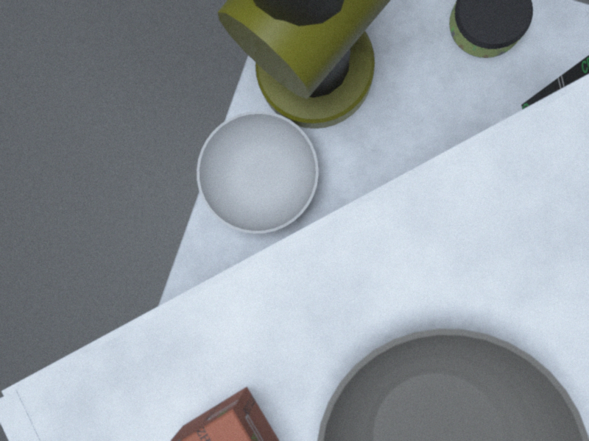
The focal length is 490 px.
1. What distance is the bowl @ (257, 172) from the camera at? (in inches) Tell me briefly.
23.2 inches, roughly.
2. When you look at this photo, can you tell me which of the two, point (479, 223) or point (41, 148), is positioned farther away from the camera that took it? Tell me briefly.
Point (41, 148) is further.
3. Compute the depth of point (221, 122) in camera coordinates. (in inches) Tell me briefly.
Looks like 56.4 inches.
